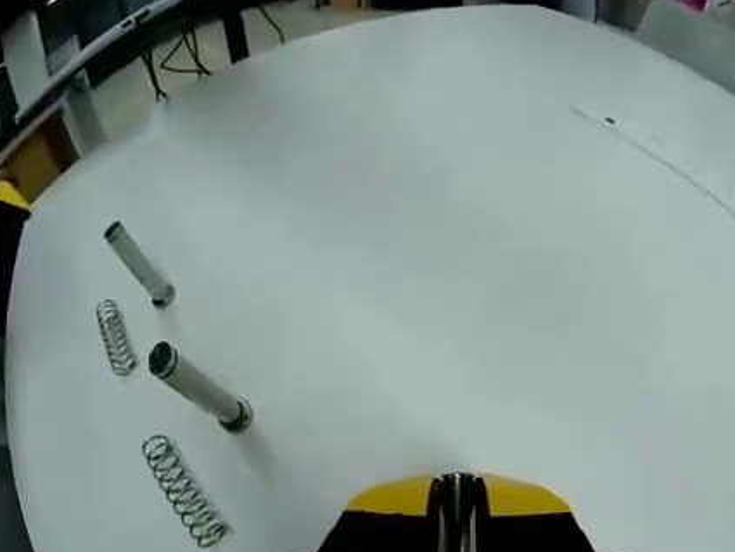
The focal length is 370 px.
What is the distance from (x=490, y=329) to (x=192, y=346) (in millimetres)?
150

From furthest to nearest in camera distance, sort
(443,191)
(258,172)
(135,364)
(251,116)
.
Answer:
(251,116), (258,172), (443,191), (135,364)

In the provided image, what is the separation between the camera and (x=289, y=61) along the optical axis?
450 millimetres

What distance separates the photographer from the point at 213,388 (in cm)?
12.7

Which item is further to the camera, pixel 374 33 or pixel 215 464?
pixel 374 33

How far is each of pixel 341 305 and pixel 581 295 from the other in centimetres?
12.2

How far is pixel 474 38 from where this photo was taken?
458 millimetres

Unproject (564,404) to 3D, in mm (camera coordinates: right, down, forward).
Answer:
(82, 53, 131)

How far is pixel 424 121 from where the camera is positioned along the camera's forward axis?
0.286 metres

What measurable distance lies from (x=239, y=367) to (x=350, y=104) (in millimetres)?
259

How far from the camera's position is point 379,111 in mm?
305

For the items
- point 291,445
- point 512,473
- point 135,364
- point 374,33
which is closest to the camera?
point 512,473

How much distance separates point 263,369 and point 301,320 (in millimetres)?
30

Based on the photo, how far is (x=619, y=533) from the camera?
0.298 feet

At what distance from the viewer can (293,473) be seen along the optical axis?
131 millimetres

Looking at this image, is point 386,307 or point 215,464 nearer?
point 215,464

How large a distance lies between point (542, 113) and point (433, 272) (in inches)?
8.80

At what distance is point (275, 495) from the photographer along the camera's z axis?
0.126 metres

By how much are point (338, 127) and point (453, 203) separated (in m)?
0.138

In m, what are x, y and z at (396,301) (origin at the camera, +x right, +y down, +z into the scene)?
(0.014, 0.012, 0.176)

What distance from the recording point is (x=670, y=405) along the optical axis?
0.390 feet

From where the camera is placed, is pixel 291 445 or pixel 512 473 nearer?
pixel 512 473

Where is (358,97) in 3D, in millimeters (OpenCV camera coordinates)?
(-15, -174, 330)
